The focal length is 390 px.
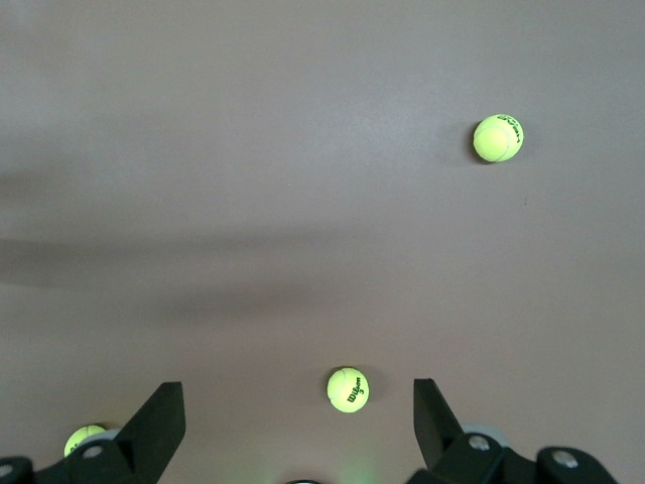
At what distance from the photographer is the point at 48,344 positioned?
26.46 inches

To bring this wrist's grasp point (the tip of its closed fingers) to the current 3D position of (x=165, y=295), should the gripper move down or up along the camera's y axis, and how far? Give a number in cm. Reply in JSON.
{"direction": "down", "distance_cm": 2.8}

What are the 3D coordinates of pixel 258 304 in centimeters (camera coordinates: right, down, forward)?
(-11.1, 10.1, 65.1)

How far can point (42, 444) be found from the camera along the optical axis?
27.87 inches

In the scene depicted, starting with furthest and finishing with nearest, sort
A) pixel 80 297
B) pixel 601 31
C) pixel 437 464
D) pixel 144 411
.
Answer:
pixel 80 297, pixel 601 31, pixel 144 411, pixel 437 464

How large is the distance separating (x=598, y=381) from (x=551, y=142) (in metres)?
0.416

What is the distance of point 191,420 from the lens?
0.693 metres

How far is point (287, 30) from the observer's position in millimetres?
572

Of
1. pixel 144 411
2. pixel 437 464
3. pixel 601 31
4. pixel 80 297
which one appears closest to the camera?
pixel 437 464

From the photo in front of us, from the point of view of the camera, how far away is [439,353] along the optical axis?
66.0 centimetres

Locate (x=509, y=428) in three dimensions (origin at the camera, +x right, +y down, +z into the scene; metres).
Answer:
(0.326, 0.326, 0.683)

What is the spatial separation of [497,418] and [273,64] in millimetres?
698

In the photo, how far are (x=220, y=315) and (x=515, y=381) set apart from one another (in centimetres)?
51.8

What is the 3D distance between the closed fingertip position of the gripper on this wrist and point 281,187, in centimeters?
47.8

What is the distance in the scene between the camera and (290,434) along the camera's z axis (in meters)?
0.694

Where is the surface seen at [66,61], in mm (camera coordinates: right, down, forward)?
(-393, -277, 587)

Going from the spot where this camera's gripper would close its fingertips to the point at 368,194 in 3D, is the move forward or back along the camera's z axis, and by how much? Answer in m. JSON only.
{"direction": "forward", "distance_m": 0.450}

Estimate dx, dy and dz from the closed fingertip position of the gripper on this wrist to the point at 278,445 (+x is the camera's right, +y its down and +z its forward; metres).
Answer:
(-0.073, 0.304, 0.535)

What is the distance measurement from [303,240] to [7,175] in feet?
1.597

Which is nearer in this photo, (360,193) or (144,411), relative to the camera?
(144,411)

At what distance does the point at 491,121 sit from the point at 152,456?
57.1cm

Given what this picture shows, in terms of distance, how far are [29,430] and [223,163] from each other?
60.5 cm

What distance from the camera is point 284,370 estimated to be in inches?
26.46

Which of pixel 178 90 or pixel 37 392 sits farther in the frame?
pixel 37 392

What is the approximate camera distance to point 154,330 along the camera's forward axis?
66.4 centimetres

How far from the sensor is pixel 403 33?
1.869 ft

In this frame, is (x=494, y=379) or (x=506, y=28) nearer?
(x=506, y=28)
